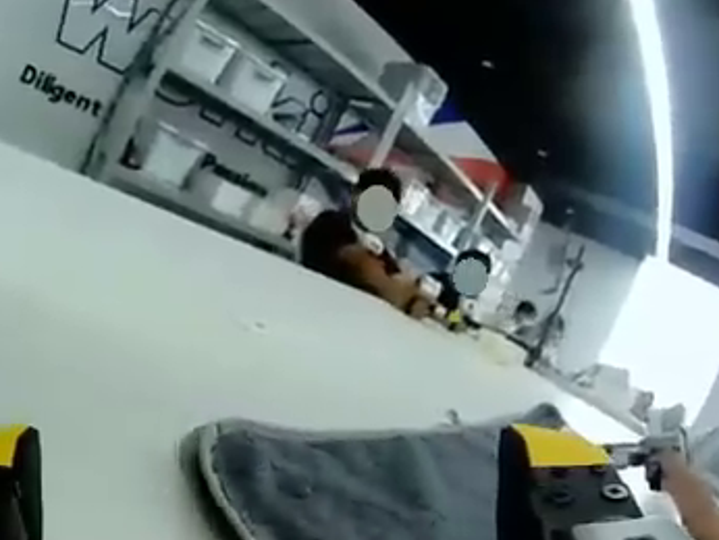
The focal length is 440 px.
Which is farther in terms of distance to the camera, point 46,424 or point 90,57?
point 90,57

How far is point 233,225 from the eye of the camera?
2.34m

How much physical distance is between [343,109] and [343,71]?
2.196ft

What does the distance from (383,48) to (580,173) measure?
265.5 cm

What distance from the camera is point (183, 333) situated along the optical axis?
342 millimetres

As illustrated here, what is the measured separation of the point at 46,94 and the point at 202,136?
104.1 cm

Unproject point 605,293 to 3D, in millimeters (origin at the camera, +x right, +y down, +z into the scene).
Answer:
(3427, 372, 5388)

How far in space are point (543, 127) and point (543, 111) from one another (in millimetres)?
307

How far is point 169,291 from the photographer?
1.378ft

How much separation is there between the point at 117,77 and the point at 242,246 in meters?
1.80

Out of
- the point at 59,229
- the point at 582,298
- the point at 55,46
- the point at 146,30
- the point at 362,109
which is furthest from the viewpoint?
the point at 582,298

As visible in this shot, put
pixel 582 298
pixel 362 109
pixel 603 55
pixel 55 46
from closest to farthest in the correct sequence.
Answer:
pixel 55 46, pixel 603 55, pixel 362 109, pixel 582 298

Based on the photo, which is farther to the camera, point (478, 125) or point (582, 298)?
point (582, 298)

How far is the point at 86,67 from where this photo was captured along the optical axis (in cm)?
191.1

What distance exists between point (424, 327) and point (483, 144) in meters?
4.06

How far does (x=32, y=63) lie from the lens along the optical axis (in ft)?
5.51

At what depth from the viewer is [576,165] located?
169.82 inches

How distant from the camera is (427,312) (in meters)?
1.61

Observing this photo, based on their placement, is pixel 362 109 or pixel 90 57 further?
pixel 362 109

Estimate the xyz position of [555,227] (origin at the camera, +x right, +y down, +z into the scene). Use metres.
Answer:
(2.880, -0.558, 5.935)

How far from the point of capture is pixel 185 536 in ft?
0.46

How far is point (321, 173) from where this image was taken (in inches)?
131.00

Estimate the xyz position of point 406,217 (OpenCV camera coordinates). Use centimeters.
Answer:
(36.7, -40.3, 339.3)
